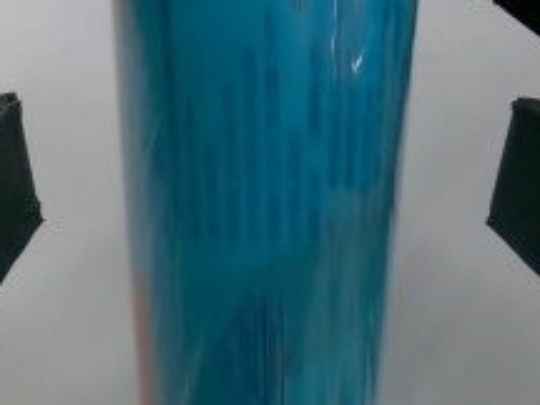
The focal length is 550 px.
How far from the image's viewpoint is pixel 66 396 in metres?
0.230

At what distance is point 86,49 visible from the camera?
12.70 inches

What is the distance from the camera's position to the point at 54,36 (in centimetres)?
32.0

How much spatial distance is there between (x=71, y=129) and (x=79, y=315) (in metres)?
0.105

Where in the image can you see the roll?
(267,61)

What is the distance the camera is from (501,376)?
30.0 cm

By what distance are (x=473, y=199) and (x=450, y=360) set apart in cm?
10.9

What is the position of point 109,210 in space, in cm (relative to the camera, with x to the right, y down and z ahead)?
(-8.3, 0.4, 27.7)

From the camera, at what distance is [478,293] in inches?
12.63

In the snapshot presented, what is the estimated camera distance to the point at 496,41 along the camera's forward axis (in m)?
0.451

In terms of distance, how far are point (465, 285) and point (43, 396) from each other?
229mm

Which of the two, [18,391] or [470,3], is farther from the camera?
[470,3]

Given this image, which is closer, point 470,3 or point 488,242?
point 488,242

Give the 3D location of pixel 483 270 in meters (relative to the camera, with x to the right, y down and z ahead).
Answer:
(0.124, 0.039, 0.330)

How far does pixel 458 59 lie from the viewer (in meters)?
0.423

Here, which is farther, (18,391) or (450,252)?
(450,252)

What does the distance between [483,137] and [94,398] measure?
0.300 meters

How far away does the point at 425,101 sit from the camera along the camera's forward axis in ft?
1.266
